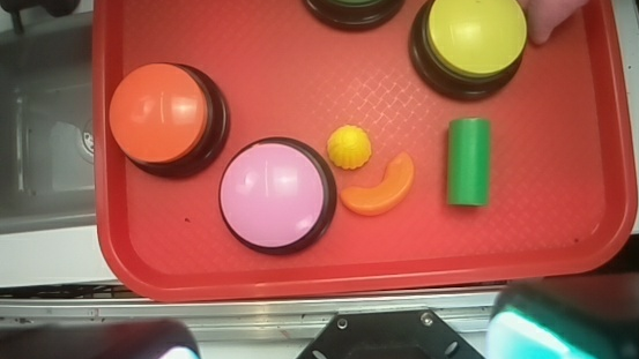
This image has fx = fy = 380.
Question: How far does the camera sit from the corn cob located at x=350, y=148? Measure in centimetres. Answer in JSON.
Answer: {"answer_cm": 27.3}

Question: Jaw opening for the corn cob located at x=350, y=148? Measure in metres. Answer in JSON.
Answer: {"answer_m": 0.032}

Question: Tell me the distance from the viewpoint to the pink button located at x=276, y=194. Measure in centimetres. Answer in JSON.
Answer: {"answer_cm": 25.6}

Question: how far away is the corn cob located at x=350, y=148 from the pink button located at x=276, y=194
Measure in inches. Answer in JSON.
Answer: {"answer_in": 2.5}

